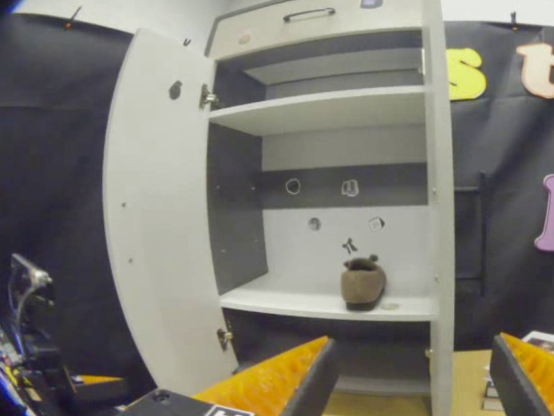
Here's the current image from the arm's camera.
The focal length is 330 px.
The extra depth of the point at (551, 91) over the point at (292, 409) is 613 mm.
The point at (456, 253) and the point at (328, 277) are 457 mm apart.
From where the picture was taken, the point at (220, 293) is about 717 mm away.
